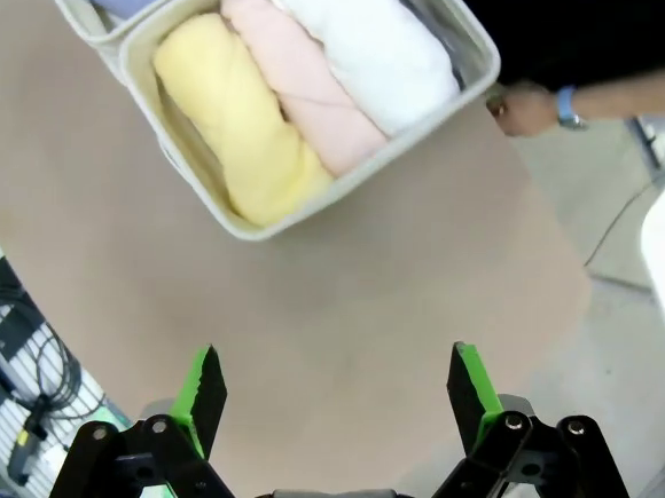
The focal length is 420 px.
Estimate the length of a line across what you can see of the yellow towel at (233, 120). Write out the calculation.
Real span ≈ 7.9 cm
Edges: (204, 140), (274, 94)
Span in the image = √((274 − 204)² + (140 − 94)²) = 84 px
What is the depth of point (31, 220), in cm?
41.5
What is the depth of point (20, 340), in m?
0.543
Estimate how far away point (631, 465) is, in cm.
170.7
